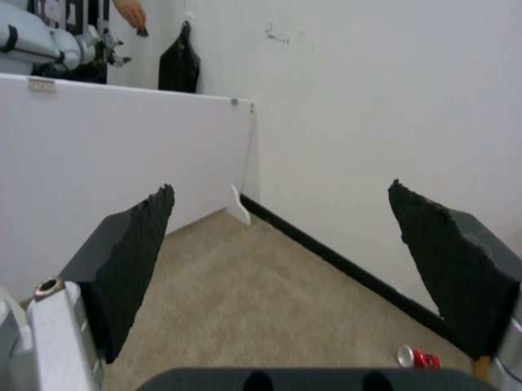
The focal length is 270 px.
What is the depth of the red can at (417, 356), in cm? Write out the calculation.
Actual size: about 12.3 cm
Edge pixels: (397, 355), (438, 358)
Size in pixels = sqrt((438 - 397)^2 + (358 - 355)^2) = 41 px
Depth = focal length * actual size / size in pixels = 270 * 12.3 / 41 = 81.0 cm
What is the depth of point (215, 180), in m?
1.154
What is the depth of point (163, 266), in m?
0.883
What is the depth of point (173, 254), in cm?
94.0
